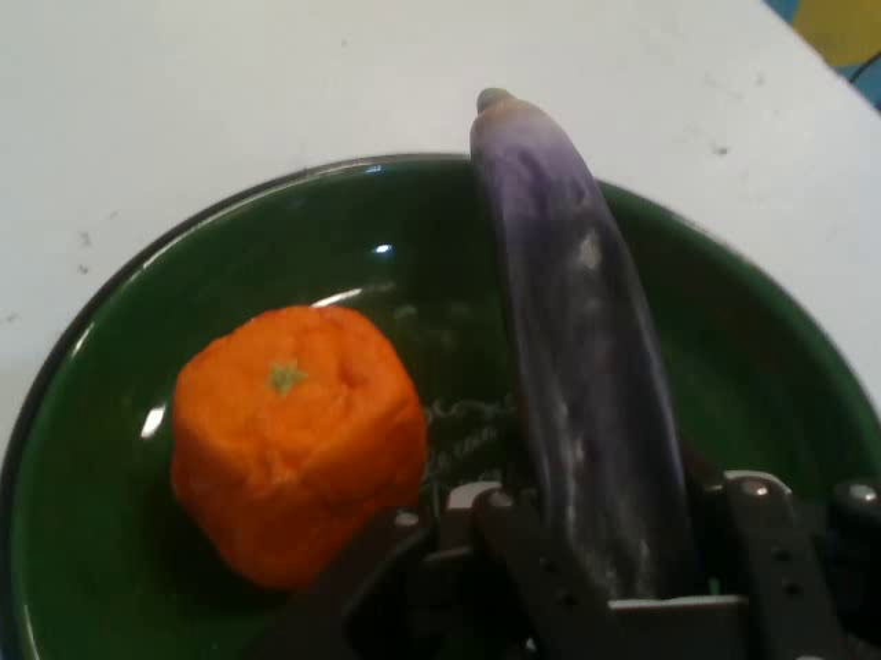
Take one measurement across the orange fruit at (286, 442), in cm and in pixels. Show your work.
Physical size ≈ 6.4 cm
Edges: (190, 515), (399, 357)
Size in pixels = √((399 - 190)² + (515 - 357)²) = 262 px
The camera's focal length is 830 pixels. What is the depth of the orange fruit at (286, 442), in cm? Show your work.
Depth = focal length × physical size / size in pixels = 830 × 6.4 / 262 = 20.3 cm
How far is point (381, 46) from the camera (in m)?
0.37
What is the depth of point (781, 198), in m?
0.33
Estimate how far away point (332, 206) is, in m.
0.26
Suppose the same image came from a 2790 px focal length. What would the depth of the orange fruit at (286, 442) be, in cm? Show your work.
Depth = focal length × physical size / size in pixels = 2790 × 6.4 / 262 = 68.2 cm
